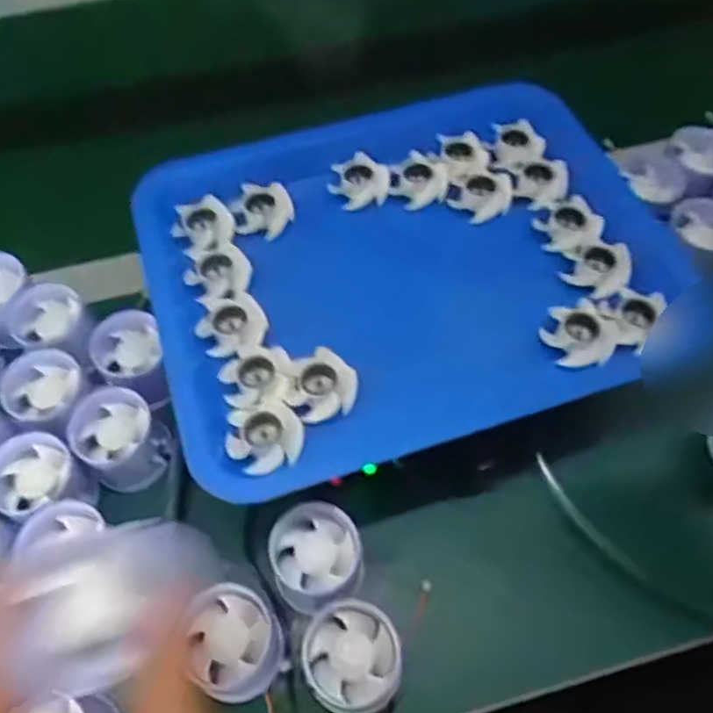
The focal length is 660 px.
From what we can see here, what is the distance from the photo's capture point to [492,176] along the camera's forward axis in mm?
485

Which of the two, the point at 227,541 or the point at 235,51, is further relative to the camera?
the point at 235,51

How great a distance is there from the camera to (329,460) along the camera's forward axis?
1.230ft

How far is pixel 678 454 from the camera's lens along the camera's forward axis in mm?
454

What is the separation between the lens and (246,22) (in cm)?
92.9

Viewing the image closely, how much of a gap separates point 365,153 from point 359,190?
1.20 inches

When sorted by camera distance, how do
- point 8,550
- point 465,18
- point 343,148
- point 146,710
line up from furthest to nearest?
point 465,18
point 343,148
point 8,550
point 146,710

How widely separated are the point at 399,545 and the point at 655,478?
0.182 m

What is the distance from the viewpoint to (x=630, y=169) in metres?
0.524

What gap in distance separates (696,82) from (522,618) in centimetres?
67.4

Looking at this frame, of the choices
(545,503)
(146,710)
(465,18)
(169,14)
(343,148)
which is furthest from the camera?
(169,14)

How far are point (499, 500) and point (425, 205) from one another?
218mm

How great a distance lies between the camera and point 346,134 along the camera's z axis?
48.2 centimetres

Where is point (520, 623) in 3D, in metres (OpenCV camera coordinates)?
(0.103, 0.168, 0.420)

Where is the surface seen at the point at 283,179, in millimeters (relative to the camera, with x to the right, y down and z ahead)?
(-55, -132, 482)

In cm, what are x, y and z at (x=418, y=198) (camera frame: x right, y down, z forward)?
(4.6, -11.7, 48.4)

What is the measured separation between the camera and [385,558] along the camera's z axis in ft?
1.391

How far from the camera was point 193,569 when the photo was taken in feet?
1.355

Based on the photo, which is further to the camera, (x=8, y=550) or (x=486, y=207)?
(x=486, y=207)

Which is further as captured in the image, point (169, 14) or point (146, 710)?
point (169, 14)

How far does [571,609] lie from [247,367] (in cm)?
25.2

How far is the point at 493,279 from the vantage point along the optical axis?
0.478m

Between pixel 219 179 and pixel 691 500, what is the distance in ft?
1.296
